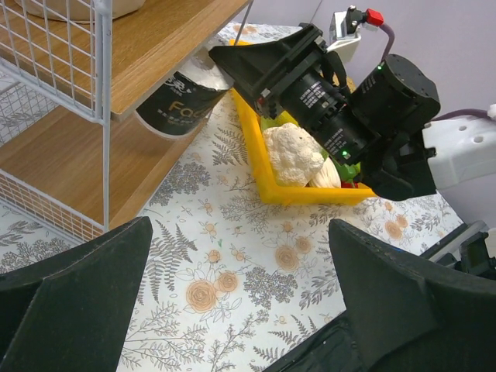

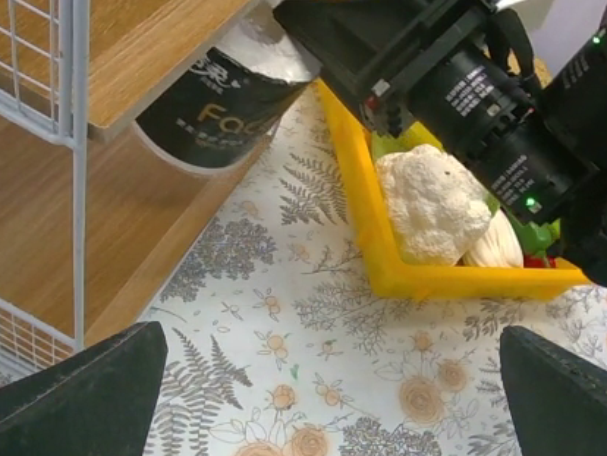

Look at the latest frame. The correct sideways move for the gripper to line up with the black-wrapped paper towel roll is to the left.
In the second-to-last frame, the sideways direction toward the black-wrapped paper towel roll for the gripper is left.
